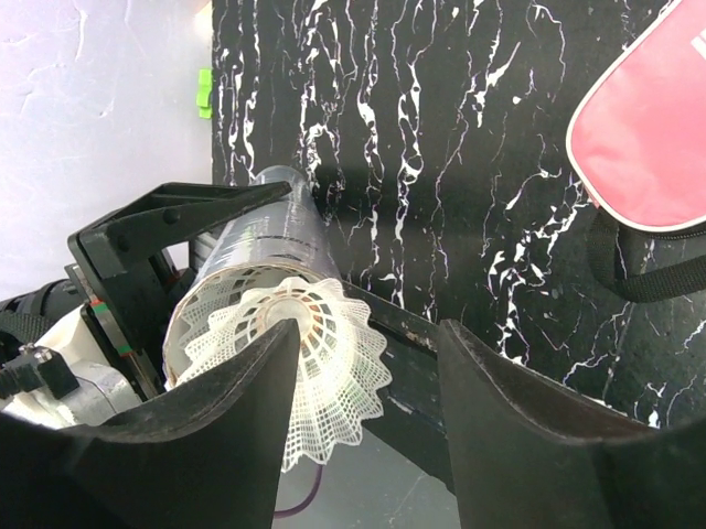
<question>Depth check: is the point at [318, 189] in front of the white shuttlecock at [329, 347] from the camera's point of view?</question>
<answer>no</answer>
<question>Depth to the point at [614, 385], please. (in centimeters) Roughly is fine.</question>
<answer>32 centimeters</answer>
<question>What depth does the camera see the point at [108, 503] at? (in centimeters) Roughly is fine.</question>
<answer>5 centimeters</answer>
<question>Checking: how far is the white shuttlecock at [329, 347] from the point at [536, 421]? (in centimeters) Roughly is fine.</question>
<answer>11 centimeters</answer>
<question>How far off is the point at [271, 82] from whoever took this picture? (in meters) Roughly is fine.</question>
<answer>0.56 meters</answer>
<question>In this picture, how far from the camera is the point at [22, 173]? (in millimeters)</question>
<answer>608 millimeters</answer>
